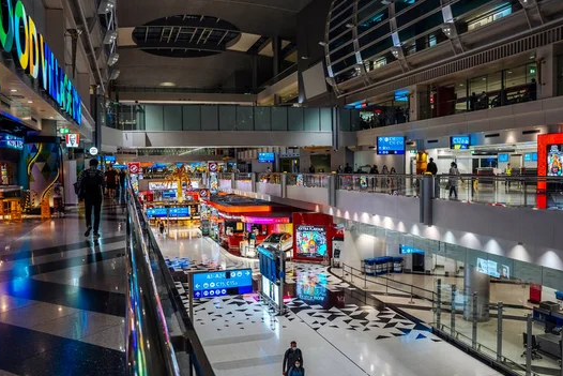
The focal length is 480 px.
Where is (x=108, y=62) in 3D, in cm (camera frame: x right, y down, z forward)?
(-1238, -896, 3456)

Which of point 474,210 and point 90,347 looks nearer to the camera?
point 90,347

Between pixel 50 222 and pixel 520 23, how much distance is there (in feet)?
63.6

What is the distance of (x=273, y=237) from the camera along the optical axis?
27.2 meters

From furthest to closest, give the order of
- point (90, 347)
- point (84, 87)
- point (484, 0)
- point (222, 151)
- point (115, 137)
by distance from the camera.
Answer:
point (222, 151) > point (115, 137) > point (84, 87) > point (484, 0) > point (90, 347)

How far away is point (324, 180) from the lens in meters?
22.1

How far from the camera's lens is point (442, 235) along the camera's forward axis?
14.2 metres

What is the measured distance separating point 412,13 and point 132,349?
97.5ft

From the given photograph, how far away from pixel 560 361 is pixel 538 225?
3498 mm

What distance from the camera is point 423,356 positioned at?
1360 cm

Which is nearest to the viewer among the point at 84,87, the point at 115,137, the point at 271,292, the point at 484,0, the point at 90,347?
the point at 90,347

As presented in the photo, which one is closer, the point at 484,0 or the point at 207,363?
the point at 207,363

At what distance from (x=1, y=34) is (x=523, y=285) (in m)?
21.8

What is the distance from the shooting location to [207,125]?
33.9 meters

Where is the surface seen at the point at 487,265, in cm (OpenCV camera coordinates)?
(694, 260, 1622)

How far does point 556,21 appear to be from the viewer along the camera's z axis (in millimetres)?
18538

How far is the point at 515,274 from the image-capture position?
48.8ft

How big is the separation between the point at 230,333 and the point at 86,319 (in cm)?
1253

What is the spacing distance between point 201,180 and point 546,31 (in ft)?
129

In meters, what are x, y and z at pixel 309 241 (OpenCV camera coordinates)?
(1.55, 2.93, 26.32)

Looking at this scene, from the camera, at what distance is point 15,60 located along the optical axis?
7241mm

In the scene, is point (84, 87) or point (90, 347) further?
point (84, 87)

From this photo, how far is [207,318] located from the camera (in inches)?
684
